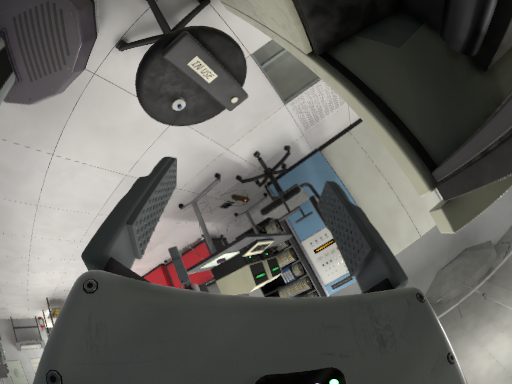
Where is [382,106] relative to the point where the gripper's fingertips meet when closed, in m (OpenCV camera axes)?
(0.230, -0.147, 0.168)

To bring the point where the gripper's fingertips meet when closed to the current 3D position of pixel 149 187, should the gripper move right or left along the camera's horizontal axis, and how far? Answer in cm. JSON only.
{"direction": "left", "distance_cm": 5.1}

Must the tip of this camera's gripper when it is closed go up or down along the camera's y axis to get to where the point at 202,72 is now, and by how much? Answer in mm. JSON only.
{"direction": "up", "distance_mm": 294}

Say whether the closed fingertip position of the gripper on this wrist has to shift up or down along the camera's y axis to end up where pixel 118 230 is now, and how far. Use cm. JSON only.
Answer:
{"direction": "down", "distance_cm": 2.1}

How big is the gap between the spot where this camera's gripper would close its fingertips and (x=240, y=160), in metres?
1.909

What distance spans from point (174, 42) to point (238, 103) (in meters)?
0.288

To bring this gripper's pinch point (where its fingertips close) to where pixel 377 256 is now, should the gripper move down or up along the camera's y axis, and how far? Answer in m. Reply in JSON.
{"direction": "down", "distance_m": 0.037}

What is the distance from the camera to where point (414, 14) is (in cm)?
28.3

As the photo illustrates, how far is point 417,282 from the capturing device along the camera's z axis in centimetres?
308.9

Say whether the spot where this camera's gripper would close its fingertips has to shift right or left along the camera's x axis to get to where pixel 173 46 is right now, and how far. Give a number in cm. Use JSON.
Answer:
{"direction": "left", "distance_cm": 17.9}

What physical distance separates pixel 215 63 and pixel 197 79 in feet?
0.202

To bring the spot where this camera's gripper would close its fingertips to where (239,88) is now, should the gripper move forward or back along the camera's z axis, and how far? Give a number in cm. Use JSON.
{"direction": "forward", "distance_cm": 42.1}

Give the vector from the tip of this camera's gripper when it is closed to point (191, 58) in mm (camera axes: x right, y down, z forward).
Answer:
(-149, -307, 269)

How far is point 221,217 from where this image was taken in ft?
10.120

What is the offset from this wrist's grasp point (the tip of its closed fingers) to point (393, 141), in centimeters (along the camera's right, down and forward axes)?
(24.1, -8.1, 16.2)

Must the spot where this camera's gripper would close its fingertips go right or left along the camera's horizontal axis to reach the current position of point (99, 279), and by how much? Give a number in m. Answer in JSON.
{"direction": "left", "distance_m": 0.035}

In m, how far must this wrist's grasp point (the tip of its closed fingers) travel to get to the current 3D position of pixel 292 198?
1.798

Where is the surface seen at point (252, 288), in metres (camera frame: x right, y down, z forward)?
(-0.033, 0.899, 1.842)

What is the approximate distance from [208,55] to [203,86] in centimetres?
9.2

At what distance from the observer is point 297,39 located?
365mm
